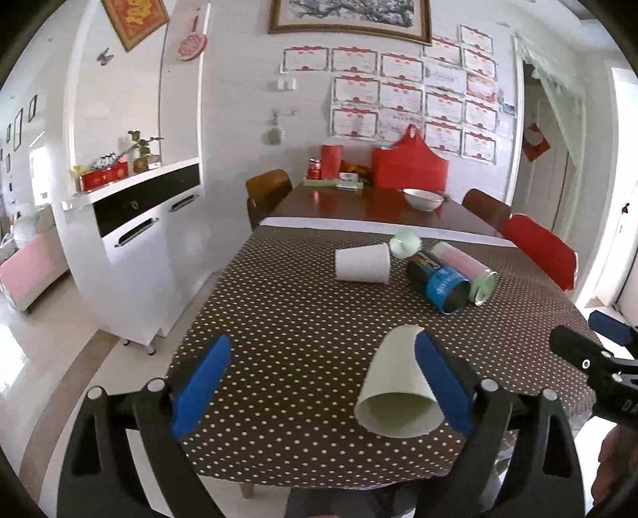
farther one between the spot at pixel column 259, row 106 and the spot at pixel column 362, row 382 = The spot at pixel column 259, row 106.
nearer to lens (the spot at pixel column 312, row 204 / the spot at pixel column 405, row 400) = The spot at pixel column 405, row 400.
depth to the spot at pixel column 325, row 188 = 113.3 centimeters.
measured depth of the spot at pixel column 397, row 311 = 36.7 centimeters.
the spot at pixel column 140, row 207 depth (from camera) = 90.5 centimeters.
